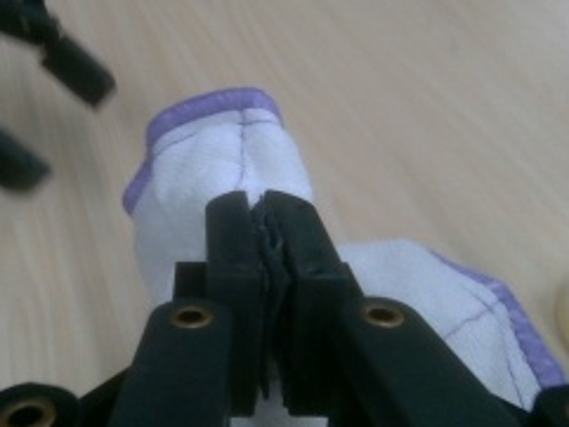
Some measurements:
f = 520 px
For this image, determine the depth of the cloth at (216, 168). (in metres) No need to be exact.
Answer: In camera coordinates, the cloth at (216, 168) has a depth of 0.14m.
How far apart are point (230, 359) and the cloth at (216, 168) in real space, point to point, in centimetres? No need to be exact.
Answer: The 3D distance between point (230, 359) and the cloth at (216, 168) comes to 8cm.
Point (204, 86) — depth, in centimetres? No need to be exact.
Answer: Seen from the camera, point (204, 86) lies at a depth of 33cm.
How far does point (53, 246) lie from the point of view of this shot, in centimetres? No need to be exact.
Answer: Along the camera's viewing axis, point (53, 246) is 25cm out.
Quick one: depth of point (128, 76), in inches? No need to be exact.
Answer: The estimated depth of point (128, 76) from the camera is 13in.
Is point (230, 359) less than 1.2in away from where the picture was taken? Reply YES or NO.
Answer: NO
